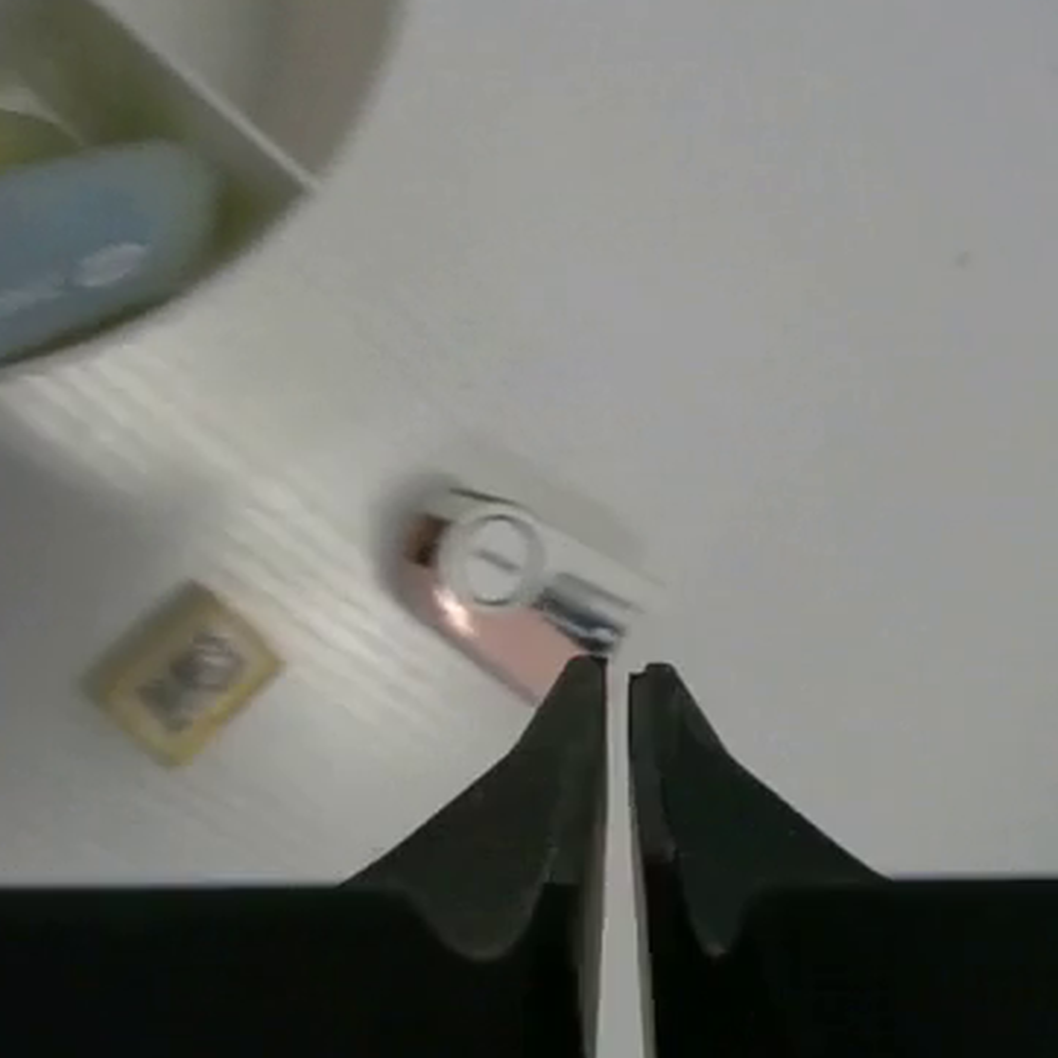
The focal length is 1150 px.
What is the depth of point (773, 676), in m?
0.333
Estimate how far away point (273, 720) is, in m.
0.259
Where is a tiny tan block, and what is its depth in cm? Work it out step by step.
Location: (188, 670)
Edges: (127, 728), (241, 614)
Apparent span = √((241 − 127)² + (728 − 614)²) = 161 px
Physical span ≈ 3.3 cm
Depth = focal length × physical span ÷ apparent span = 1150 × 3.3 ÷ 161 = 23.6 cm
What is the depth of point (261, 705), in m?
0.257
